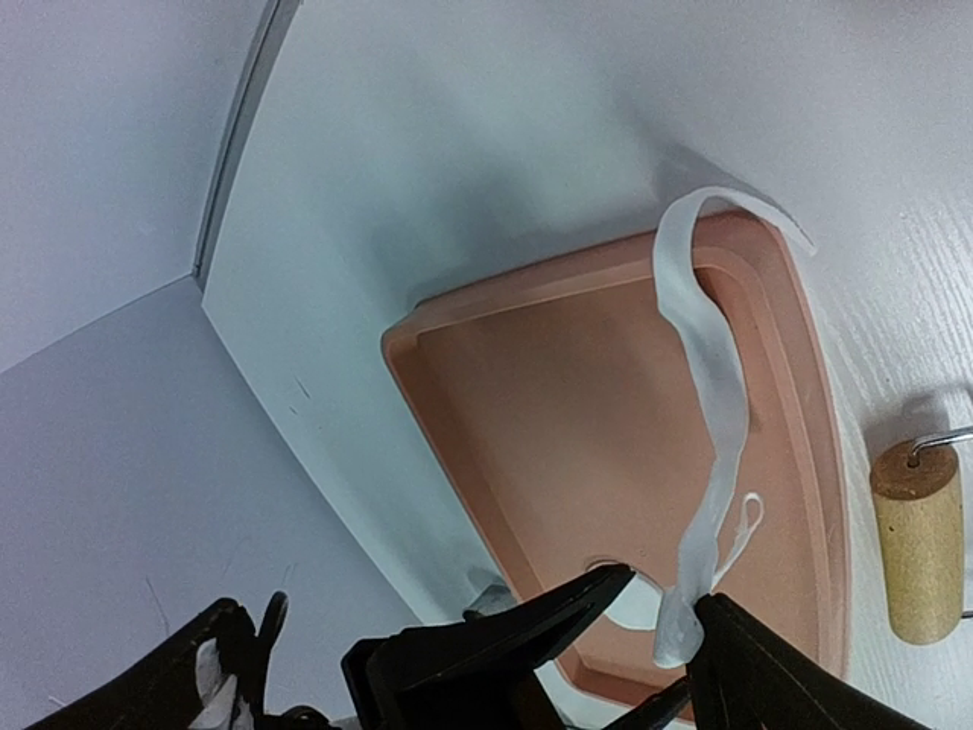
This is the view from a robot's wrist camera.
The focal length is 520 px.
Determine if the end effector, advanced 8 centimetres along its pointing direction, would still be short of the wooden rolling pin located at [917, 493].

No

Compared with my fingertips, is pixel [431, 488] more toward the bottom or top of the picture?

Pixel [431, 488] is nearer the top of the picture than the fingertips.

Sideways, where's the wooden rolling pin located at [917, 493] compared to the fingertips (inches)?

From here, 6.4 inches right.

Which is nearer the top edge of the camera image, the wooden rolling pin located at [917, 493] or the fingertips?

The wooden rolling pin located at [917, 493] is nearer the top of the camera image than the fingertips.

